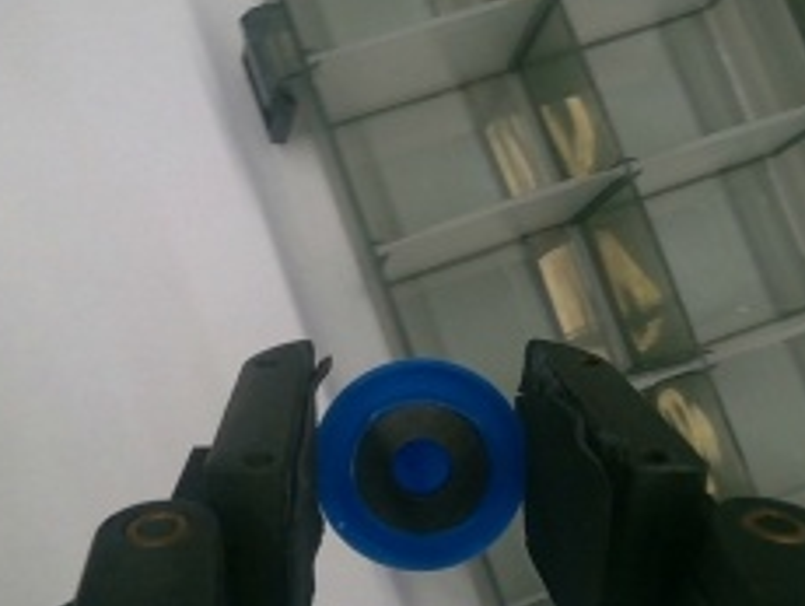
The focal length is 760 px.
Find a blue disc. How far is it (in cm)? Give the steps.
Location: (418, 432)
Edges: (421, 362), (421, 569)
Apparent span = 569 - 362 = 207 px
Actual span ≈ 2.5 cm
Distance from the camera = focal length × actual span / apparent span = 760 × 2.5 / 207 = 9.2 cm
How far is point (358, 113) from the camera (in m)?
0.216
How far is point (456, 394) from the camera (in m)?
0.089
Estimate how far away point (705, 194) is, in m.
0.222
